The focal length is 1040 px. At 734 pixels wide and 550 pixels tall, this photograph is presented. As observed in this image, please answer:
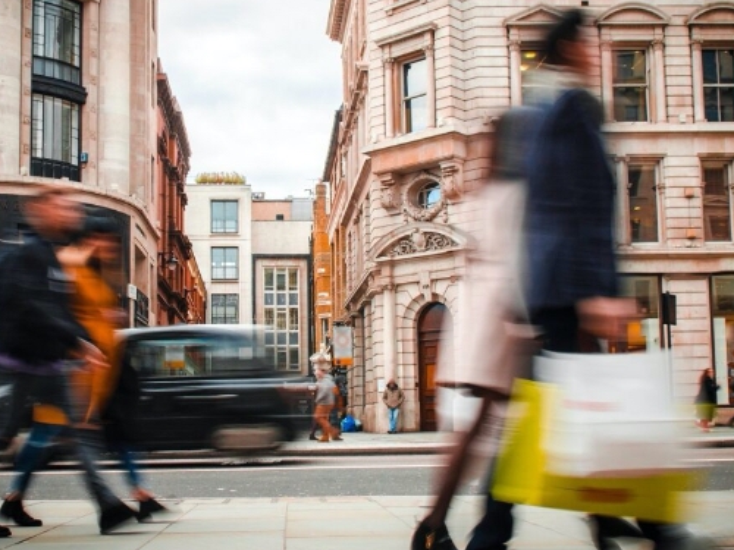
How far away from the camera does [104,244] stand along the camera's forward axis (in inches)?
257

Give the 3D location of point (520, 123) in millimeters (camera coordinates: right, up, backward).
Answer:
(644, 635, -4368)

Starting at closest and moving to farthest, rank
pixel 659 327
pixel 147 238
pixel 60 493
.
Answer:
pixel 60 493
pixel 659 327
pixel 147 238

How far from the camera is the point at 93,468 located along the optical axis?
19.5 ft

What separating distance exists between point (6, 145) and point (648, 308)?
19364 mm

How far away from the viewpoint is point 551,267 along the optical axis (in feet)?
13.2

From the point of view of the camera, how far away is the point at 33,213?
6.13 meters

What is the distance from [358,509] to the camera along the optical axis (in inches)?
296

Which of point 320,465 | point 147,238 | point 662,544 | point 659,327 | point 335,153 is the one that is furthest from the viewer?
point 335,153

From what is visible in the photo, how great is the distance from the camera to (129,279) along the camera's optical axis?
3548 cm

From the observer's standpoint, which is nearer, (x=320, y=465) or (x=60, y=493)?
(x=60, y=493)

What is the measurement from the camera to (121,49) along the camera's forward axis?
33866mm

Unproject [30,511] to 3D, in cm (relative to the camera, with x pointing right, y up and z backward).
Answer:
(-243, -170, -748)

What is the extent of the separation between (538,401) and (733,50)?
3077cm

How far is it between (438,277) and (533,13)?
337 inches

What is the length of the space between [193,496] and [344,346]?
72.9ft

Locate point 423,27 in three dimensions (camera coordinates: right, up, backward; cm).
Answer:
(174, 765, -3204)

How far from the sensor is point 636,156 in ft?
103

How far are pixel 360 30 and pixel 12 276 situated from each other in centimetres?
3466

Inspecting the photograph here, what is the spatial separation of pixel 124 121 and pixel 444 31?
1069 cm

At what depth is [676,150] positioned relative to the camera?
31194mm

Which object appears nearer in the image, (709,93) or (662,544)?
(662,544)

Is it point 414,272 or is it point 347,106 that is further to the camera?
point 347,106
